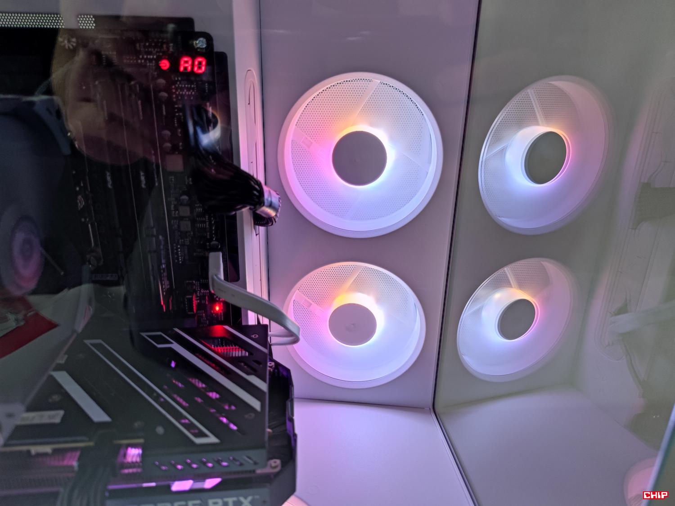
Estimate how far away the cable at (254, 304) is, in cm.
31.4
